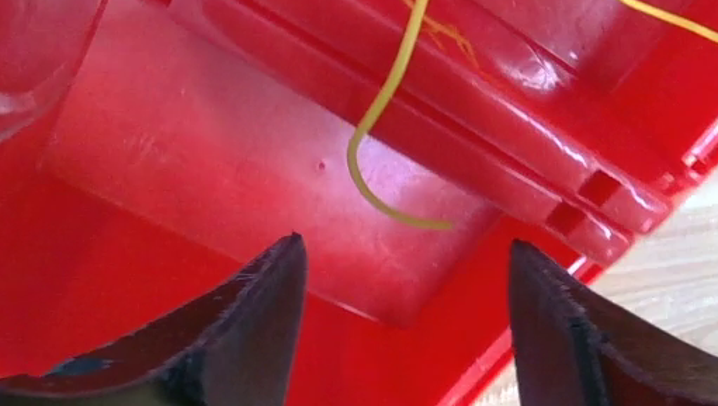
Question: How far away from the viewer does pixel (204, 96) sit? Tell me briefly.
Answer: From the lens, pixel (204, 96) is about 7.6 inches away.

Question: Please determine whether pixel (329, 132) is closer to the camera than pixel (641, 311).
Answer: yes

Question: Pixel (228, 226) closer than 6 inches to the lens?
Answer: no

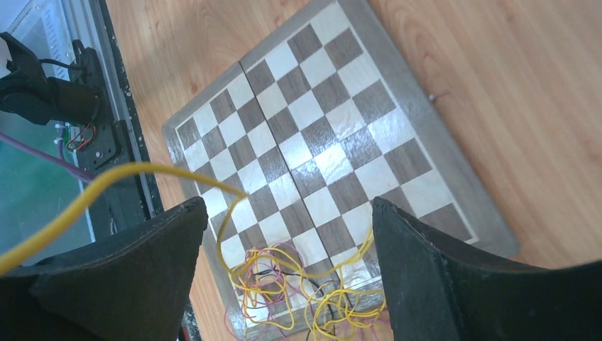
Question: How far away from the viewer does pixel (453, 158) sit? Tell me briefly.
Answer: From the lens, pixel (453, 158) is about 9.6 inches away.

Question: Please determine whether pixel (528, 231) is closer to the camera than pixel (217, 52).
Answer: yes

Question: Pixel (489, 78) closer than 8 inches to the lens?
Answer: no

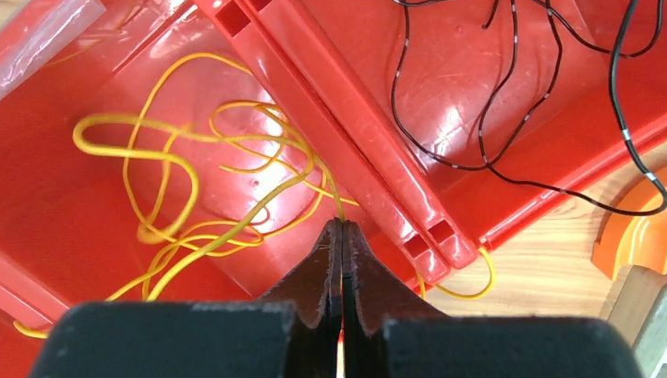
Question: How far away from the viewer does pixel (228, 14) sit? Tell me briefly.
Answer: From the lens, pixel (228, 14) is about 4.2 inches away.

Question: Please determine whether pixel (626, 256) is closer to the camera than pixel (571, 24).
Answer: no

Question: Pixel (76, 58) closer than 10 inches to the lens?
Answer: yes

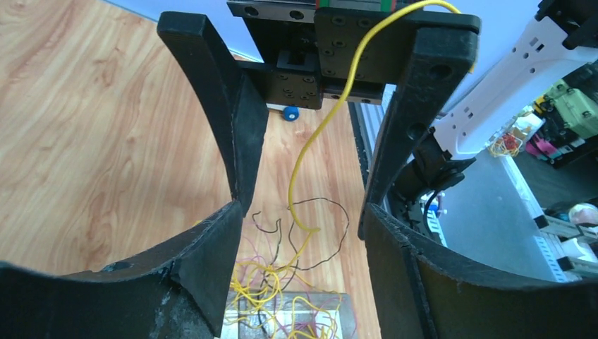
Question: How far away from the viewer does pixel (417, 267) sit? Tell me briefly.
Answer: From the lens, pixel (417, 267) is about 3.2 inches away.

Question: Please determine whether pixel (223, 92) is closer to the camera than pixel (515, 217).
Answer: yes

Question: Pixel (584, 167) closer than 300 inches to the lens?
Answer: yes

